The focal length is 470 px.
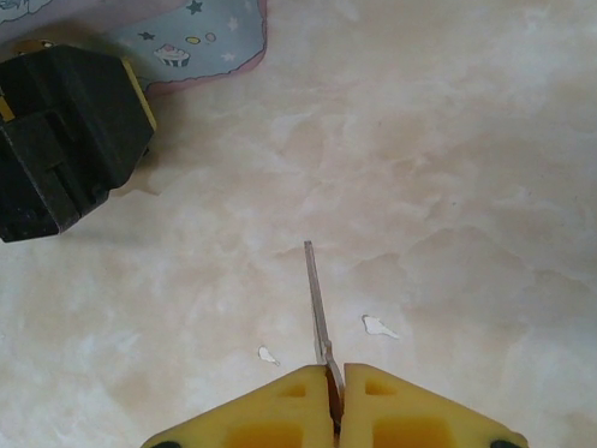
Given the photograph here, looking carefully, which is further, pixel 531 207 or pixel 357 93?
pixel 357 93

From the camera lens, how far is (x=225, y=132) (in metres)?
0.24

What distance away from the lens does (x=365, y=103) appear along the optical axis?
0.21 metres

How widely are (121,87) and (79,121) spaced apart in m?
0.03

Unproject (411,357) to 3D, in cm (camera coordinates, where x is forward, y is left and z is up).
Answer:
(18.4, -4.4, -5.2)

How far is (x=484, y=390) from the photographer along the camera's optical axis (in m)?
0.17

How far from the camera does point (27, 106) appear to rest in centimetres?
18.5

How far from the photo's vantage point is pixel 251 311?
0.22m

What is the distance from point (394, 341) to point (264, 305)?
0.06 m

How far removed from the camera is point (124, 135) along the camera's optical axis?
0.685 feet

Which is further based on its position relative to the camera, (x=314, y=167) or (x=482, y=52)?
(x=314, y=167)

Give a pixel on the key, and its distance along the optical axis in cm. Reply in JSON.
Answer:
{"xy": [318, 298], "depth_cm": 20.2}

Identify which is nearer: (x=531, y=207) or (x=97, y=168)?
(x=531, y=207)

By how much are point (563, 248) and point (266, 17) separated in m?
0.18

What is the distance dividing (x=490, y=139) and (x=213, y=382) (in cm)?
16.2

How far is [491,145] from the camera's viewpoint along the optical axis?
18.4 cm

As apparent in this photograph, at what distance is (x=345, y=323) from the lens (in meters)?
0.20

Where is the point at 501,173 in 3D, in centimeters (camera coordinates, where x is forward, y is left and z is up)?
(18.0, -8.0, 2.0)
